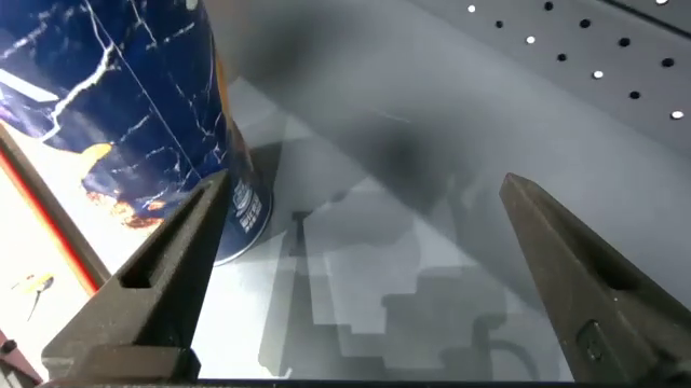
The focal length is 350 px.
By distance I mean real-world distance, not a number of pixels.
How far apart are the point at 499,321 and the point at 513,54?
195 millimetres

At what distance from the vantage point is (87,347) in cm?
6.1

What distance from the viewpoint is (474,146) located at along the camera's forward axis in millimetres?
238

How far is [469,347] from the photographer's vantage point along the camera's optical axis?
169mm

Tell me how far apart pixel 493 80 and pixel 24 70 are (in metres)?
0.274

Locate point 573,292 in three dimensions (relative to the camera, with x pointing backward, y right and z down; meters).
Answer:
(-0.084, 0.055, 0.024)

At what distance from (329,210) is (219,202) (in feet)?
0.333

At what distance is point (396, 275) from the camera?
0.187m

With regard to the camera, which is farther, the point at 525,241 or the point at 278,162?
the point at 278,162

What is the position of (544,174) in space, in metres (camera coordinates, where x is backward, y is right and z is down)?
(-0.227, 0.130, -0.012)

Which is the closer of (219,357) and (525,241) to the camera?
(525,241)

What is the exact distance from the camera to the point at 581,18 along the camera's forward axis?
21.6cm

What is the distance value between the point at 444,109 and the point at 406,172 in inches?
2.59

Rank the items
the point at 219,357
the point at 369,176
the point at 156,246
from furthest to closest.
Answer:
1. the point at 369,176
2. the point at 219,357
3. the point at 156,246

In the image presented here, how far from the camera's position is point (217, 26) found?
27.9 centimetres

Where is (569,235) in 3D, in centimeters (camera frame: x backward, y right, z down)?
(-9.0, 5.8, 1.1)

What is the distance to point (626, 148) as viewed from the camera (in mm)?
238

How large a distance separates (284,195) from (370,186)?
2.06 inches

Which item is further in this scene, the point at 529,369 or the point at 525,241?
the point at 529,369

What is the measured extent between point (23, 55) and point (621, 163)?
0.989 feet

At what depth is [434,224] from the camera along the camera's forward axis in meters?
0.204

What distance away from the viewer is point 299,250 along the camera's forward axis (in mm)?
191

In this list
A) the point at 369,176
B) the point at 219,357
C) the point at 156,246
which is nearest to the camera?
the point at 156,246
